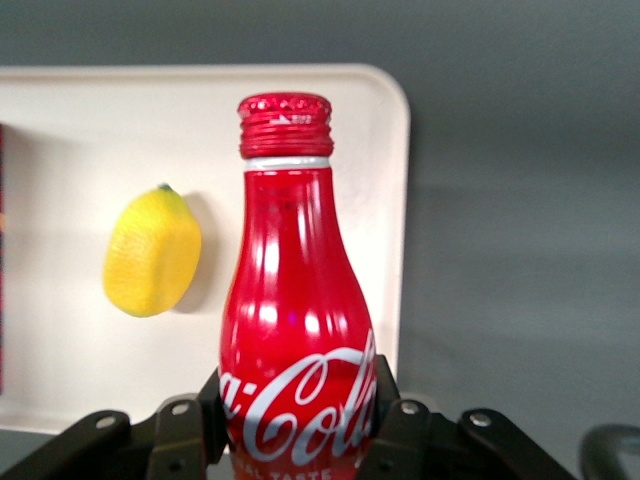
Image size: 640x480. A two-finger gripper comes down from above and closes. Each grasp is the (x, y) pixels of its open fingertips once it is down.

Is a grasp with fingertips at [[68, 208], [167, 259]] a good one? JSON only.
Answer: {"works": false, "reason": "finger_hits_object"}

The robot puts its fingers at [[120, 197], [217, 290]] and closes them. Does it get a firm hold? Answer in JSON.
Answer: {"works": true}

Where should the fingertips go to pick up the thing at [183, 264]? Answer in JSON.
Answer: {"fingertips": [[100, 261], [225, 235]]}

